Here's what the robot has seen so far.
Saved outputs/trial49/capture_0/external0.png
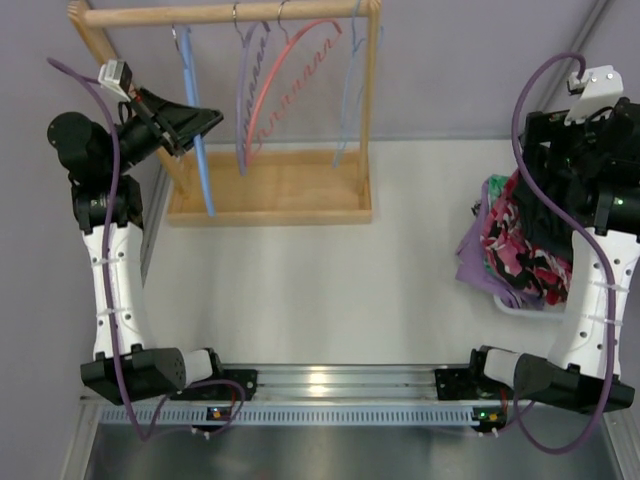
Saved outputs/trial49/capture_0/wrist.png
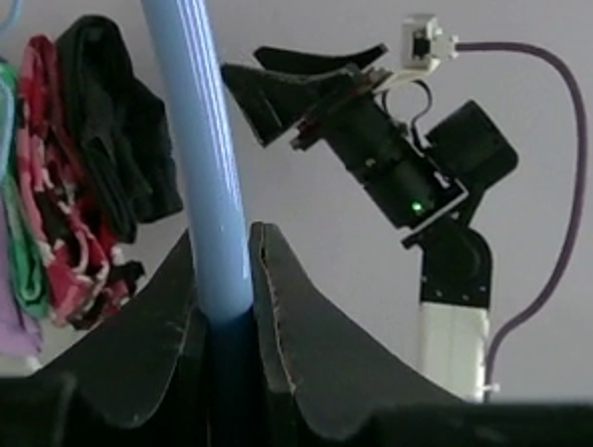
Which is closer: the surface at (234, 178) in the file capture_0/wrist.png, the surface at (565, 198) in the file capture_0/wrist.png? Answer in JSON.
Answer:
{"answer": "surface at (234, 178) in the file capture_0/wrist.png"}
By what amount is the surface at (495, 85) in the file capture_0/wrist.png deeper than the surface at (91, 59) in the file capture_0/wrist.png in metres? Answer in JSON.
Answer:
{"answer_m": 0.134}
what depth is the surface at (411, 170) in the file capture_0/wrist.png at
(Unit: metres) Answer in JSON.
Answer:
{"answer_m": 0.672}
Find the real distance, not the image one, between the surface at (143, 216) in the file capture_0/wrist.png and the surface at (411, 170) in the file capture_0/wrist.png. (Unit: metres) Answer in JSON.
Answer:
{"answer_m": 0.285}
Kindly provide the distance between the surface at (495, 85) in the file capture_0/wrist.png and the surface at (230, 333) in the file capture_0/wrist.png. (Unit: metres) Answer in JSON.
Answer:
{"answer_m": 0.871}
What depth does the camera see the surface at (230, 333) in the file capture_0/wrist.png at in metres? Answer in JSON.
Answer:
{"answer_m": 0.100}
